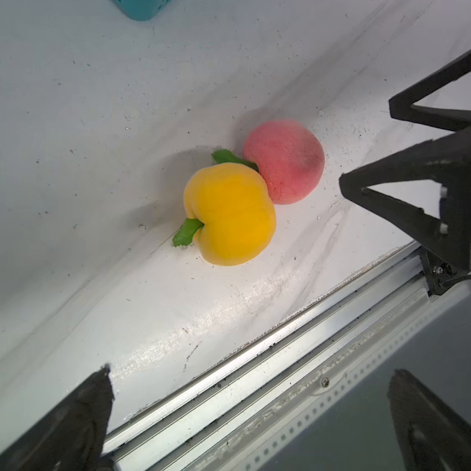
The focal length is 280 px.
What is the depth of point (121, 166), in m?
0.235
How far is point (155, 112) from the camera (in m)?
0.247
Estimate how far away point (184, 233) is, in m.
0.205
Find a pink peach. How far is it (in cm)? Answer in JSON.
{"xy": [281, 146], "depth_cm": 22.4}
